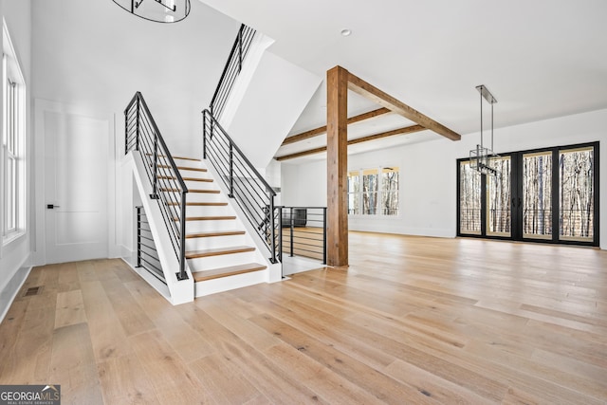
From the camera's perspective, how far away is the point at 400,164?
29.7 feet

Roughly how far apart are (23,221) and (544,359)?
495 centimetres

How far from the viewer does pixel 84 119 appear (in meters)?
4.41

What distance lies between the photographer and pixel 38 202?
3984 mm

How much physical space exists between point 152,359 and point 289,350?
73 centimetres

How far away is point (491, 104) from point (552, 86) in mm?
892

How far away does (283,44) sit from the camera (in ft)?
11.2

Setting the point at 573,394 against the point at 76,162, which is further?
the point at 76,162

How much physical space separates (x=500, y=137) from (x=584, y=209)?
227cm

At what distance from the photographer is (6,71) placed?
2.88 m

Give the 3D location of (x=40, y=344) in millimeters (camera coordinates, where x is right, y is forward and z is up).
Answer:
(-1535, 1669, -829)

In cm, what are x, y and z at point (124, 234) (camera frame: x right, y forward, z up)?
(-281, 450, -51)

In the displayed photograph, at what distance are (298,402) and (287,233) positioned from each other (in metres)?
7.86

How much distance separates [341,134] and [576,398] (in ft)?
10.6

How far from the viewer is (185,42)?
5.73 meters

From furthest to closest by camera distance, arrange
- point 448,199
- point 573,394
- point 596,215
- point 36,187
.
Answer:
point 448,199 > point 596,215 > point 36,187 > point 573,394

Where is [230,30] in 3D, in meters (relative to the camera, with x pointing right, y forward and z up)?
(-1.61, 6.35, 3.81)

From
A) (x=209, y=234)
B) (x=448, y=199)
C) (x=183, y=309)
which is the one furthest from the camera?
(x=448, y=199)

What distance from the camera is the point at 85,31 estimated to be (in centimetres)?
461

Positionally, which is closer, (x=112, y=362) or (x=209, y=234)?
(x=112, y=362)

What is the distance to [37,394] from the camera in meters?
1.25

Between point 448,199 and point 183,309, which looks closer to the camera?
point 183,309

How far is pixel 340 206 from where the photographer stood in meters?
3.79
